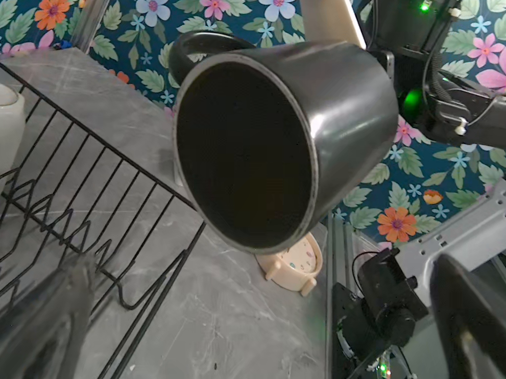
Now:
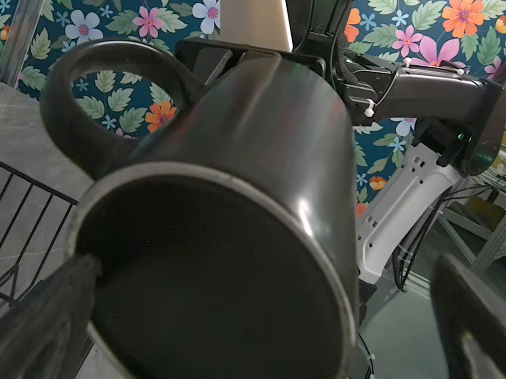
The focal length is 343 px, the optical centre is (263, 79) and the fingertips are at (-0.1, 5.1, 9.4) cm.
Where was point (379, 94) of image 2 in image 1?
[472, 115]
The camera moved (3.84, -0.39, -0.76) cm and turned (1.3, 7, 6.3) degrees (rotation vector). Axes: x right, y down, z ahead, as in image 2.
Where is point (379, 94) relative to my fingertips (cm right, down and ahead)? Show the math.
Same point in image 1: (472, 115)
Lens distortion: small
Without the rotation = (472, 115) rotated by (-1.3, -7, -6.3) degrees = (422, 101)
Shift in x = 422 − 379 = 43 px
Pixels from centre = 422 − 263 = 159 px
Depth = (focal length × move right − pixels from centre × move ahead) ÷ shift = (343 × 3.84 − 159 × (-0.76)) ÷ 43 = (1317.12 − (-120.84)) ÷ 43 = 1437.96 ÷ 43 = 33.4 cm
Right of the camera ≈ 11.3 cm
Down from the camera ≈ 1.3 cm
From the fingertips = (right, down, depth) − fingertips = (11.3, 1.3, 33.4) − (-0.1, 5.1, 9.4) = (11.4, -3.8, 24.0) cm
Between the fingers? no
